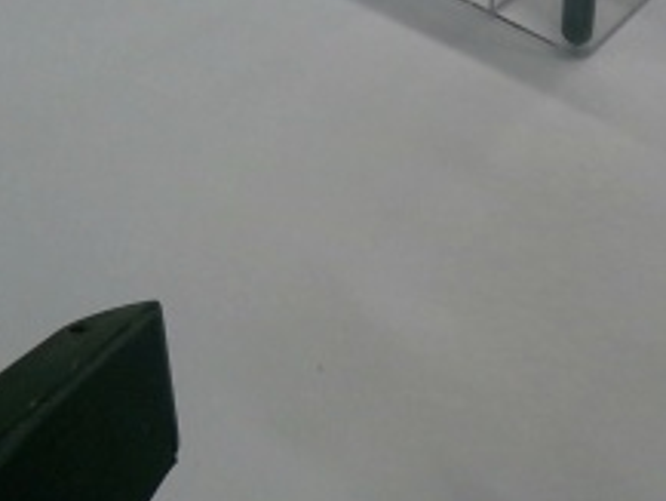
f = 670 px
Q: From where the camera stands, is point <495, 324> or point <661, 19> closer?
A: point <495, 324>
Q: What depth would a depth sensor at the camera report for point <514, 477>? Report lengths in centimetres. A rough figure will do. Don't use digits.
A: sixteen centimetres
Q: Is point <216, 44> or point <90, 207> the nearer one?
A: point <90, 207>
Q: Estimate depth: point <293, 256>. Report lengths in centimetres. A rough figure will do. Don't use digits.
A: twenty-one centimetres
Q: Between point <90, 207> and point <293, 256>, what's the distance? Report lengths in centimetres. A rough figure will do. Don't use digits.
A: seven centimetres
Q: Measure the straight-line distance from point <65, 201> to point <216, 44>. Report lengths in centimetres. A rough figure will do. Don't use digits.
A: nine centimetres
